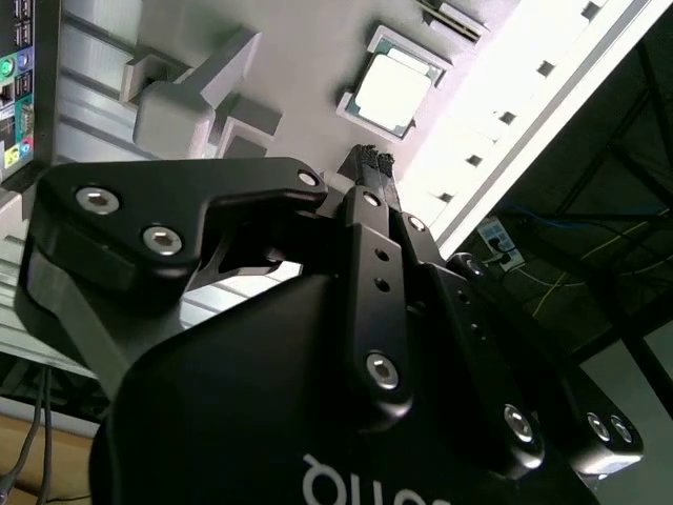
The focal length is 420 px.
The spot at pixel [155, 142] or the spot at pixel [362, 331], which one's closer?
The spot at pixel [362, 331]
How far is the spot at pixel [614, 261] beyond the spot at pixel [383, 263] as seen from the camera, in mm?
Approx. 1304 mm
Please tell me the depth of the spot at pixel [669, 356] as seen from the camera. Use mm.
Approx. 1104 mm
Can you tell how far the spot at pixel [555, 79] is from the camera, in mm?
Approx. 293 mm
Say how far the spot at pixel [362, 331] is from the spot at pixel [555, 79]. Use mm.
Approx. 299 mm
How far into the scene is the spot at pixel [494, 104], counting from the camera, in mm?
Approx. 307 mm
